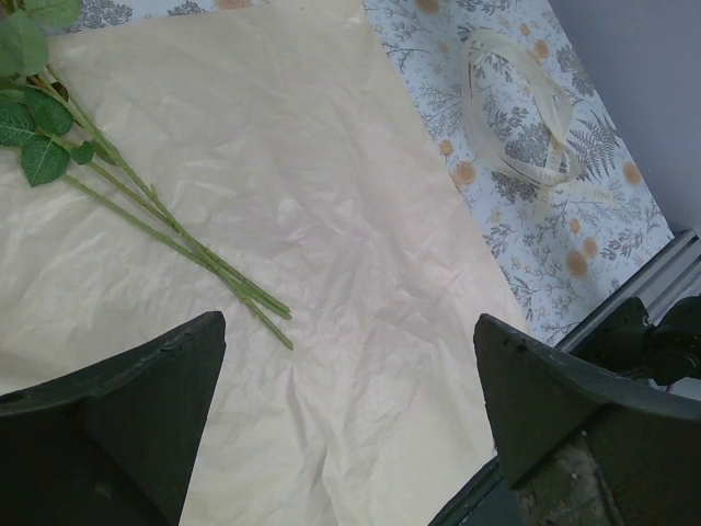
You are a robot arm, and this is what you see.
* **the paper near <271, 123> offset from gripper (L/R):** Left 8.2 centimeters
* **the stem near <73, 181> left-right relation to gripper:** Left
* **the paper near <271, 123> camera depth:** 43.2 centimeters
